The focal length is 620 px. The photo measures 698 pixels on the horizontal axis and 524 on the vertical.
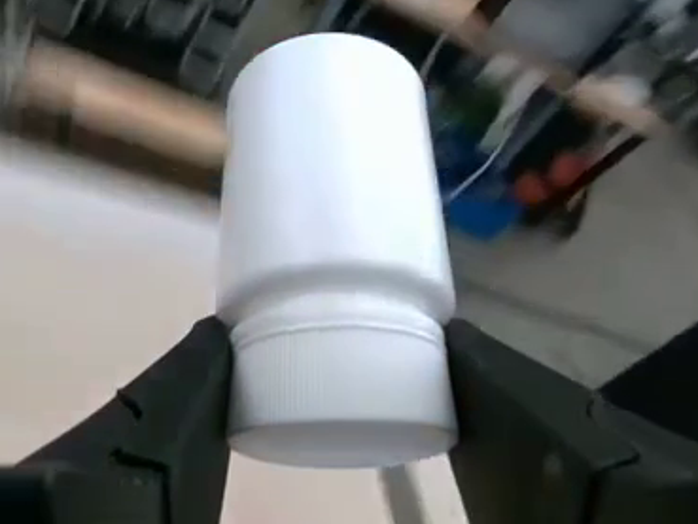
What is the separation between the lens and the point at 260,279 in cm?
9.4

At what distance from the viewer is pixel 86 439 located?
0.202 ft

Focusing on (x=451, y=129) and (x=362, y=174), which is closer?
(x=362, y=174)

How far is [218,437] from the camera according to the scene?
8.5 cm

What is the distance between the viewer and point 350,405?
0.085 metres

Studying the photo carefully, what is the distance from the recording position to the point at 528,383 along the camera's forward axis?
80 millimetres

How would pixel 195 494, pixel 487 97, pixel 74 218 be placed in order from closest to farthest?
pixel 195 494
pixel 74 218
pixel 487 97

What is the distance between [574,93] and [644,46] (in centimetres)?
159.2

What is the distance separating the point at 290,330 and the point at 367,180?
1.12 inches

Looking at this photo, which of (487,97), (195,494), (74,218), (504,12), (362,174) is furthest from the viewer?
(487,97)

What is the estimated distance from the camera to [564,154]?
295.8cm

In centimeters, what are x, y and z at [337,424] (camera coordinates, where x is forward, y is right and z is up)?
(8.7, -0.2, -2.3)

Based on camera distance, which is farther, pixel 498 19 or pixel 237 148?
pixel 498 19

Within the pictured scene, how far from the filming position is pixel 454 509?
29.8 centimetres

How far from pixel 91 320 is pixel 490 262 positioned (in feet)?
8.427

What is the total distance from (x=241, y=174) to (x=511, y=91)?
2937 millimetres

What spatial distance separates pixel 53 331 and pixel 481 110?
2790mm

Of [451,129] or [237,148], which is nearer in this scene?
[237,148]

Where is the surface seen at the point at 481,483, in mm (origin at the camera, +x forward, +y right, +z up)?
(87, 17, -30)

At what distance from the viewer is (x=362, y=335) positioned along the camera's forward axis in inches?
3.53

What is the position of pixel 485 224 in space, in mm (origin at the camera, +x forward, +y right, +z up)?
(2917, 614, 178)

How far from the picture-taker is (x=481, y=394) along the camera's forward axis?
8.4cm

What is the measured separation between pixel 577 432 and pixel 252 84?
0.269ft
